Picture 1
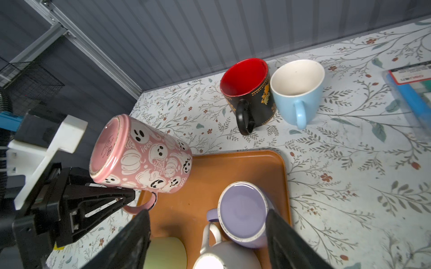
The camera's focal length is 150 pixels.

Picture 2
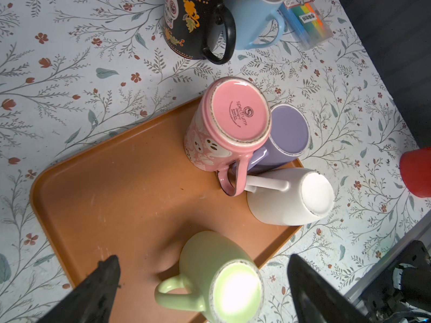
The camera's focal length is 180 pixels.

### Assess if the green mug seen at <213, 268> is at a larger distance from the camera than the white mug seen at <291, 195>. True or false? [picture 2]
false

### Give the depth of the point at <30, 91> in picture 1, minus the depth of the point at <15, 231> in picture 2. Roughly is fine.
0.32 m

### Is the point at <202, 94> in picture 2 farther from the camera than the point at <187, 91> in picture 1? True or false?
false

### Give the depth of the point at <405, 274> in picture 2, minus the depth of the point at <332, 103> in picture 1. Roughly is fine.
0.05 m

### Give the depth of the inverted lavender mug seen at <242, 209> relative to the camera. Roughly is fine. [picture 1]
0.21 m

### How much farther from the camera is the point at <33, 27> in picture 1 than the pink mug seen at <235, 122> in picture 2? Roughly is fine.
0.34 m

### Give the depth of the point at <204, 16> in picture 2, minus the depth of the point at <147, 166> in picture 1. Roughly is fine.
0.08 m

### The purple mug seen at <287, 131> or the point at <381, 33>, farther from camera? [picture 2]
the point at <381, 33>

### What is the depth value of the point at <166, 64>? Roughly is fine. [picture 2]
0.32 m

